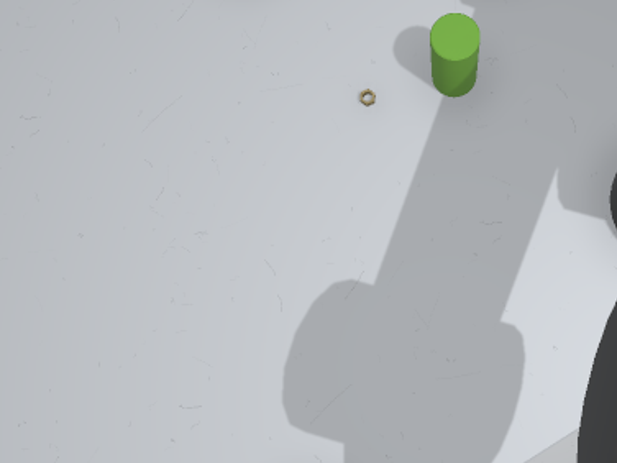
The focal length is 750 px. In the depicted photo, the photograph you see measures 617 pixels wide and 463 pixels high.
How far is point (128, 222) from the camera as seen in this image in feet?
2.313

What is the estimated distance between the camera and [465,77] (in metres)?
0.629

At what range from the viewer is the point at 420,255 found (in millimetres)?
651

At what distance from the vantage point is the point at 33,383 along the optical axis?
27.33 inches
